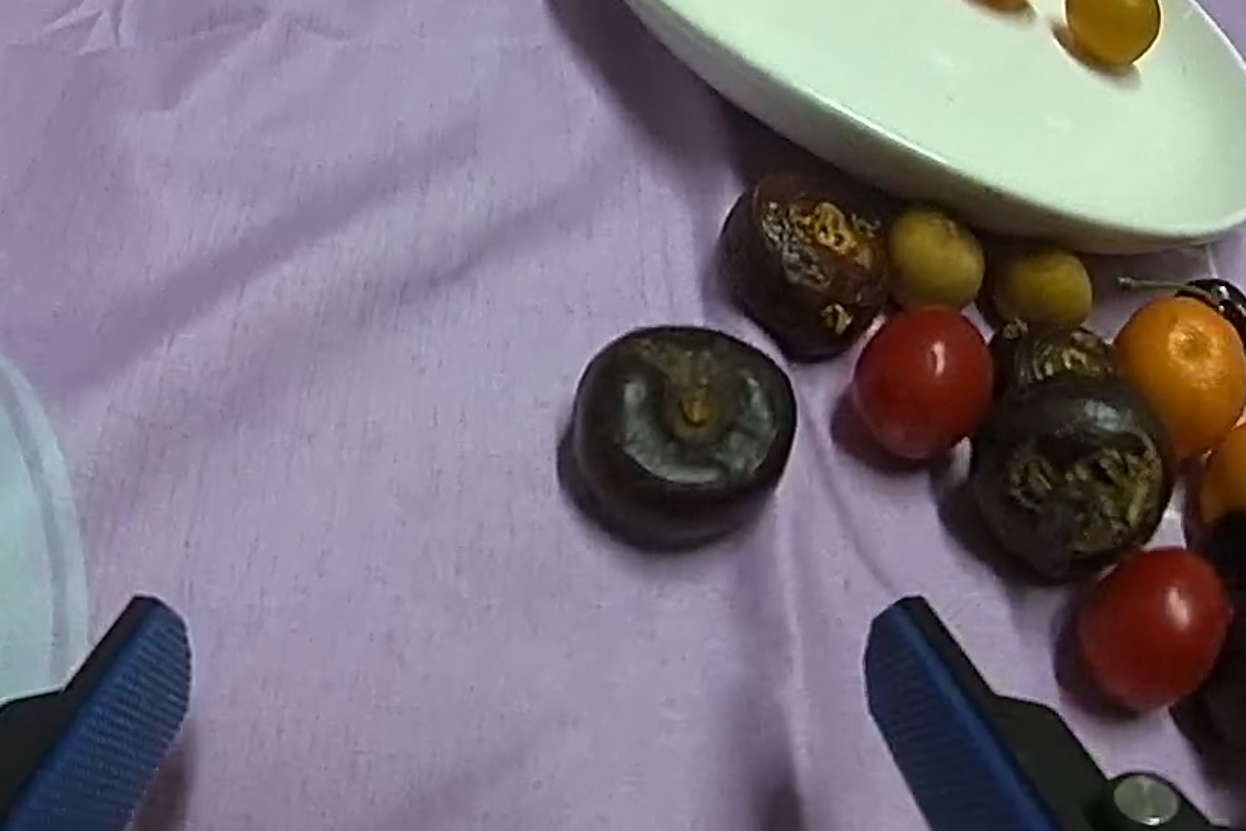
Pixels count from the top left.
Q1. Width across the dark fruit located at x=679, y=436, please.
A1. 3.9 cm

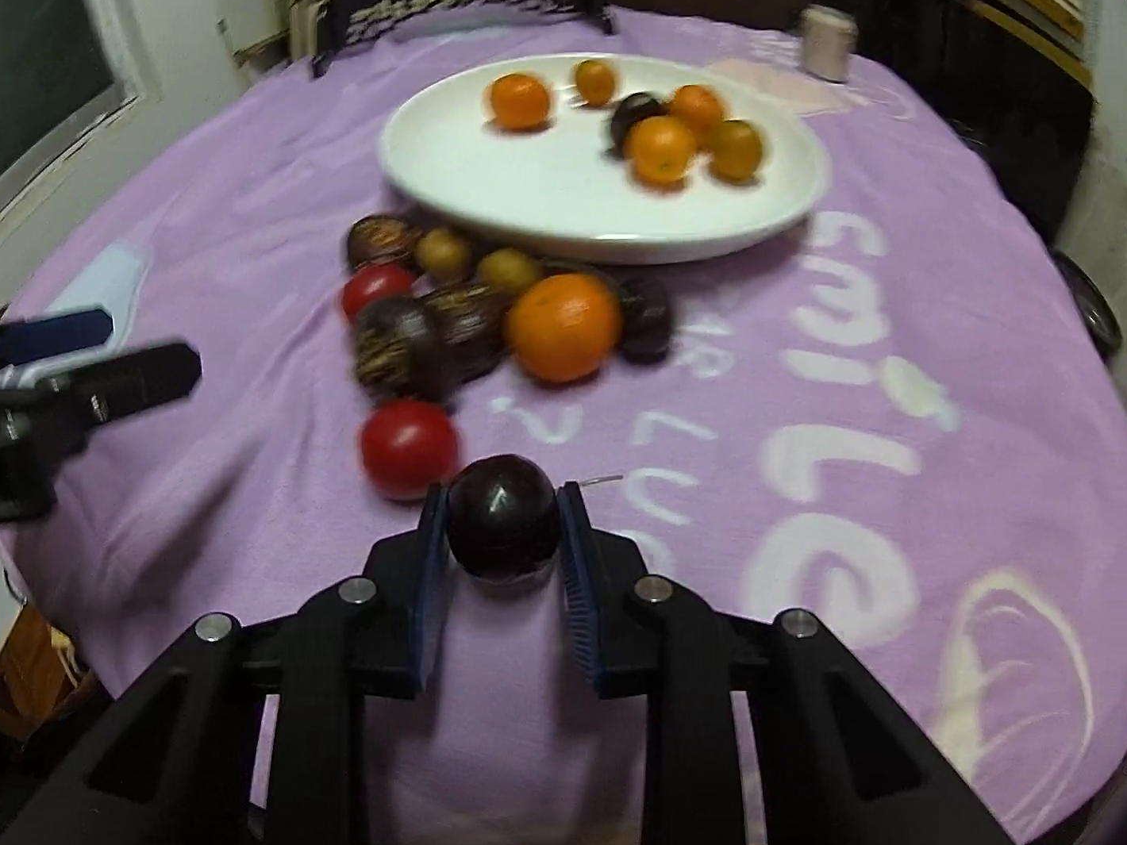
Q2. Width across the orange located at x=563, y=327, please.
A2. 4.0 cm

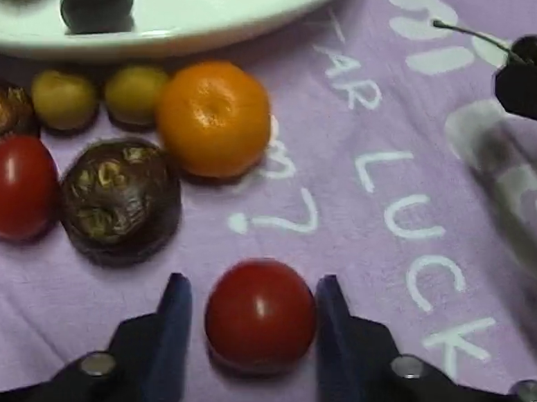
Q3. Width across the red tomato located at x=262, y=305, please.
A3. 2.9 cm

